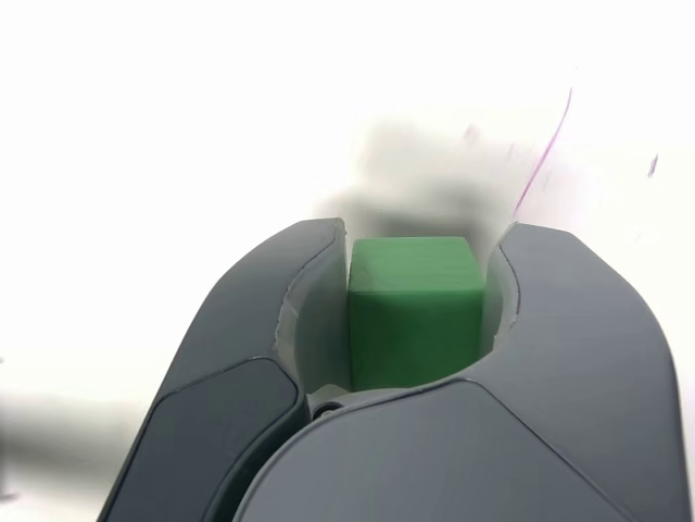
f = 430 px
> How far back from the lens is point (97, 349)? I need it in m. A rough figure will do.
0.27 meters.
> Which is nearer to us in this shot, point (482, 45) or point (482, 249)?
Point (482, 45).
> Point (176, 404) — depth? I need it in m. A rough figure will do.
0.07 meters.
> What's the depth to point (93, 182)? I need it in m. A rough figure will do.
0.23 meters.
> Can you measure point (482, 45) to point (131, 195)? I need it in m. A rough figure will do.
0.19 meters.
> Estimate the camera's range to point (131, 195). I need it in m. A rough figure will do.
0.23 meters.
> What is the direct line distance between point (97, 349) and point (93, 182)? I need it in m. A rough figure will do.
0.11 meters.
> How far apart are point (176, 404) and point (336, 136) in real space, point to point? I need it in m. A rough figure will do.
0.16 meters.
